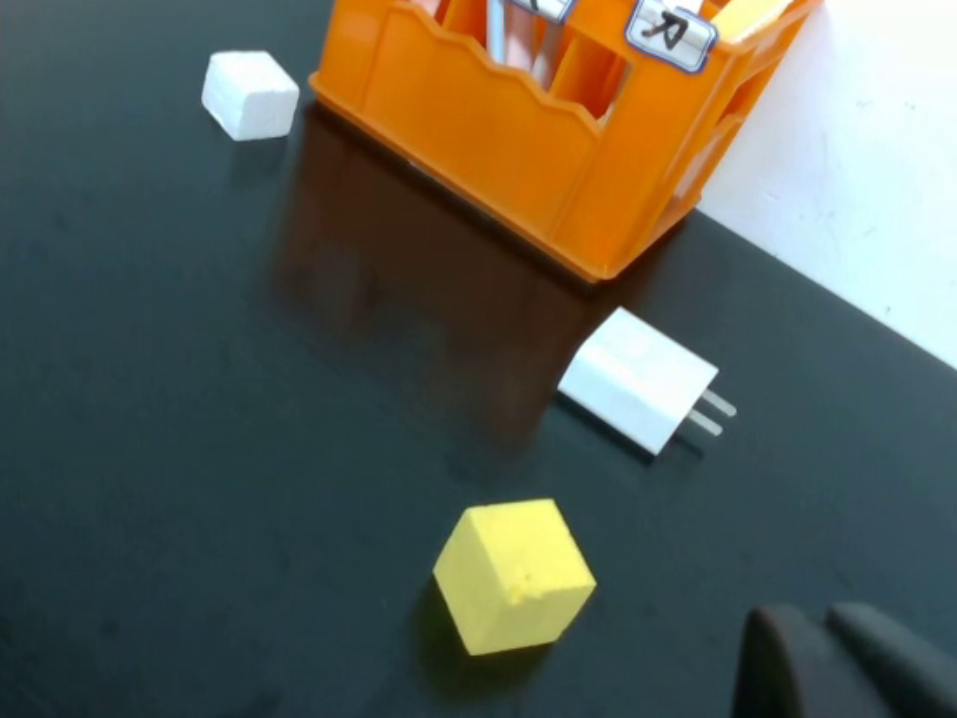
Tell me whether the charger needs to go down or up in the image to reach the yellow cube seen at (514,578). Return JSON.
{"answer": "down"}
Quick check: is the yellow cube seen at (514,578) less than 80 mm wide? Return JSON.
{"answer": true}
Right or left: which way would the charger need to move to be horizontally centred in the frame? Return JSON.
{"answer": "left"}
